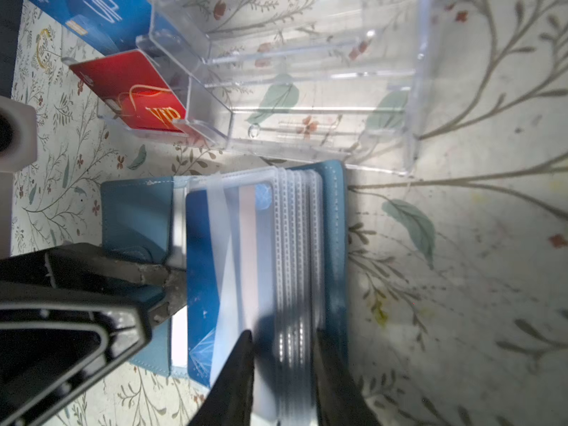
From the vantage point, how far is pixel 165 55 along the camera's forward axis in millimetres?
108

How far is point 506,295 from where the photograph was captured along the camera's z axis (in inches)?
3.03

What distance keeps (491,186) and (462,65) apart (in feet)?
0.139

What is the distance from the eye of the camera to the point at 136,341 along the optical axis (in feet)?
0.284

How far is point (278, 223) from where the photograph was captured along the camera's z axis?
0.092m

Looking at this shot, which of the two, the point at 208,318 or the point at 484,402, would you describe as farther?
the point at 208,318

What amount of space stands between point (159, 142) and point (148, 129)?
0.049ft

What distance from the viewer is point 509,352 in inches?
3.00

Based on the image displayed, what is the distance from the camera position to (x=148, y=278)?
4.87 inches

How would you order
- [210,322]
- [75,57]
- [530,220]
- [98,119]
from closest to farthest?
1. [530,220]
2. [210,322]
3. [98,119]
4. [75,57]

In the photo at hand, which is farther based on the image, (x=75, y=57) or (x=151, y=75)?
(x=75, y=57)

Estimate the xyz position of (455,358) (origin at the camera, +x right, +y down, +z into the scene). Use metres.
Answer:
(0.059, 0.047, 0.083)

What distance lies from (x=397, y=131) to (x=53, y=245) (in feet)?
1.200

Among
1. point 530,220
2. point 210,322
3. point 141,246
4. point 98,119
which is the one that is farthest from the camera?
point 98,119

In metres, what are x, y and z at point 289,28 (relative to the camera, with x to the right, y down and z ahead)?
(0.003, -0.090, 0.123)

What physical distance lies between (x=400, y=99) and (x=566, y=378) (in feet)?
0.321

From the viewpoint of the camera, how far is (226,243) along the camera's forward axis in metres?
0.104

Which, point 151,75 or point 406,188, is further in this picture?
point 151,75

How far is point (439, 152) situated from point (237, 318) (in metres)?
0.100

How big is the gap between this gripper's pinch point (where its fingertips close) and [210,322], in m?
0.036

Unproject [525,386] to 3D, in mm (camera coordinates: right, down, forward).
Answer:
(74, 50, 74)

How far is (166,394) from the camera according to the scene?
162mm

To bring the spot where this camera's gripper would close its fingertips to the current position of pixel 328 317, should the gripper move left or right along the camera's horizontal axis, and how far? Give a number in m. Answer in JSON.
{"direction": "right", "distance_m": 0.018}

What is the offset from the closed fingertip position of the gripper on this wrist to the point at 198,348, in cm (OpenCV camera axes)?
(-4.0, 1.1, 1.9)

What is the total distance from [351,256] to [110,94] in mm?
172

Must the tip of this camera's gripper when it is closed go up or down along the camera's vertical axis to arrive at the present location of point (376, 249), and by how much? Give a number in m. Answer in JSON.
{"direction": "up", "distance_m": 0.034}

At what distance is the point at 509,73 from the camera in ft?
0.256
